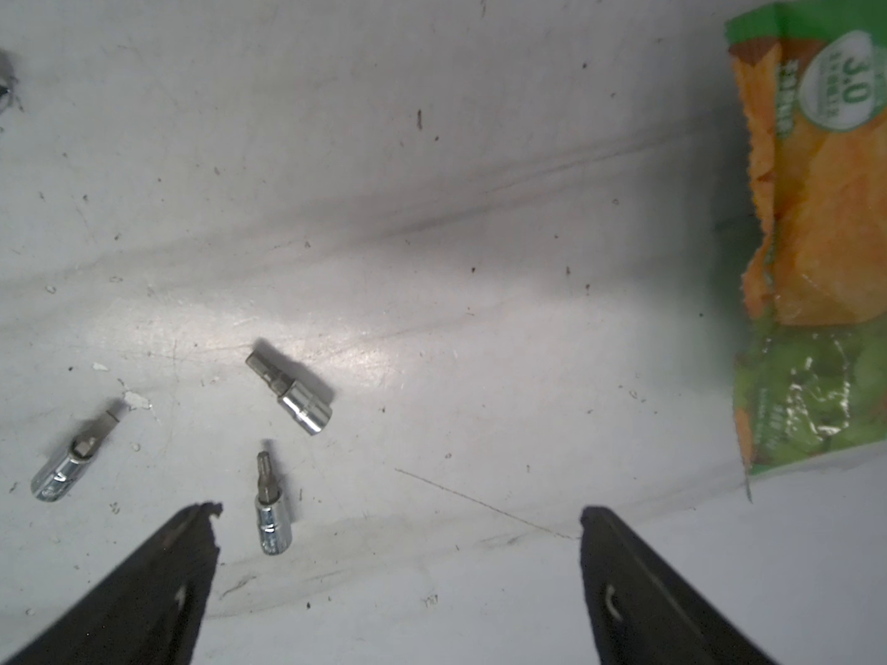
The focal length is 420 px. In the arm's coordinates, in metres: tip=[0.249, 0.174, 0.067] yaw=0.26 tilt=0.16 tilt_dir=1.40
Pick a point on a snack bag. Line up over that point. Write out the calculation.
Snack bag: pixel (876, 73)
Going straight down, the gripper lands at: (393, 390)
Offset right in the image ~ 0.115 m
Offset up in the image ~ 0.094 m
Image right, in the arm's axes = (cos(yaw), sin(yaw)) = (cos(0.26), sin(0.26)) = (0.966, 0.257)
Image up, in the arm's axes = (-sin(yaw), cos(yaw)) = (-0.257, 0.966)
Move = offset right * image right + offset up * image up = 0.115 * (0.966, 0.257) + 0.094 * (-0.257, 0.966) = (0.087, 0.120) m
New position = tip + move = (0.249, 0.174) + (0.087, 0.120) = (0.336, 0.294) m
Distance to move = sqrt(0.087**2 + 0.120**2) = 0.148 m
Lined up to begin with (within 0.02 m)? 0.148 >= 0.02, so no
